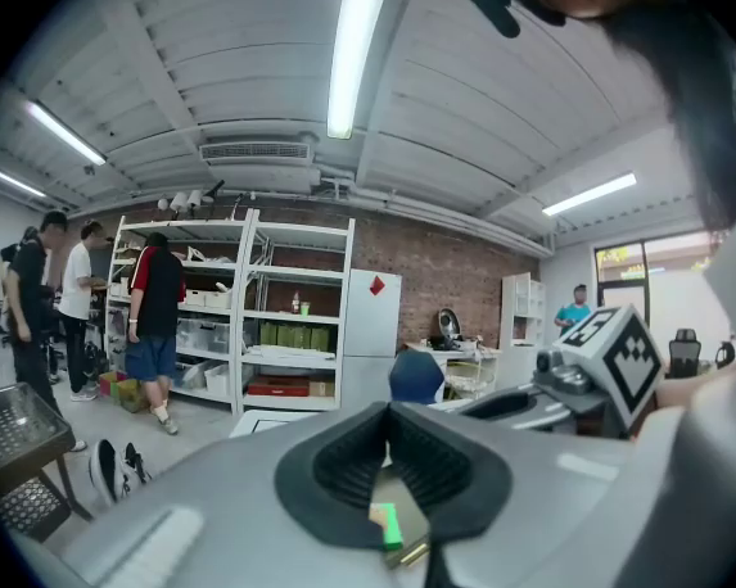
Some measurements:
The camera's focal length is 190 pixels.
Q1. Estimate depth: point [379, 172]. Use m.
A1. 2.27 m

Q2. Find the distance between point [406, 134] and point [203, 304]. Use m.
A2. 2.59 m

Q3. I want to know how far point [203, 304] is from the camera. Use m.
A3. 1.58 m

